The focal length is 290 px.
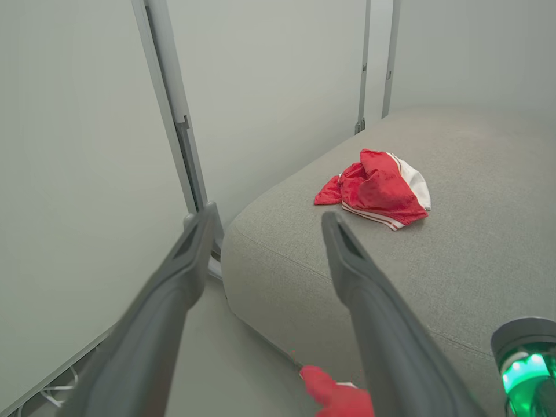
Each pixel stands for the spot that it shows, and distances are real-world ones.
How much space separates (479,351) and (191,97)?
0.734m

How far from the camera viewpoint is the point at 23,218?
493 millimetres

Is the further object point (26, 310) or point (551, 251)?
point (26, 310)

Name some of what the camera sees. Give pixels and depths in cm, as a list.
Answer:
- grey seat [485,243]: 42.9 cm

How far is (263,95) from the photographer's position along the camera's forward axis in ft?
2.916

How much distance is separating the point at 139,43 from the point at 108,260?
48.3cm

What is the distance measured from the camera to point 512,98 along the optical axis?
1.076 m

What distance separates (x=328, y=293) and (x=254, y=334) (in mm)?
396

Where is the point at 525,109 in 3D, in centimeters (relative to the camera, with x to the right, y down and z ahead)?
(97.3, -38.9, 107.1)

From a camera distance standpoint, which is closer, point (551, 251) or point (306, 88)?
point (551, 251)

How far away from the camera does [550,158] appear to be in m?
0.681

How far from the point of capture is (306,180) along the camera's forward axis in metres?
0.662

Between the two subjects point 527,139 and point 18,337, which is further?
point 527,139

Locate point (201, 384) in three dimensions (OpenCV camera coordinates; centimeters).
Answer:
(-17.2, 40.0, 64.3)

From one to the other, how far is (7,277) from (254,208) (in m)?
0.474

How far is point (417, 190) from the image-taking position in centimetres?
52.2

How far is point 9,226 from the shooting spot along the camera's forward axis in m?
0.479

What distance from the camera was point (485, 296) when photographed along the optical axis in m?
0.360
